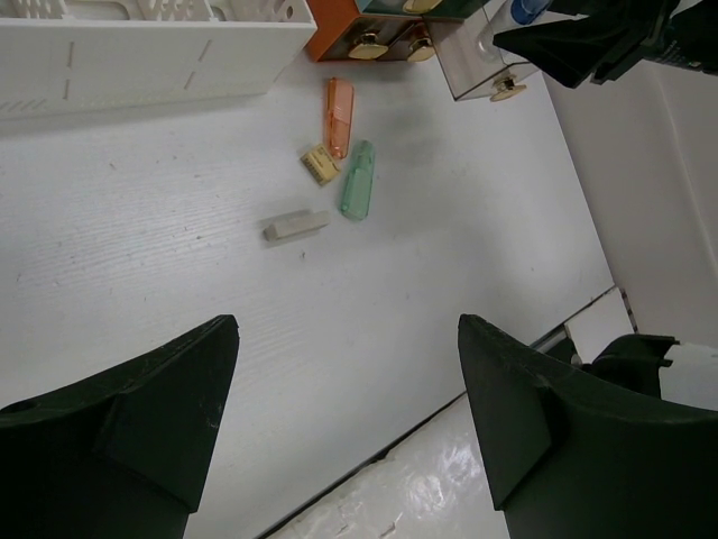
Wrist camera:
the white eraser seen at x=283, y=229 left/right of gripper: left
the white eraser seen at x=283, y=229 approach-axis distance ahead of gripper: 17 cm
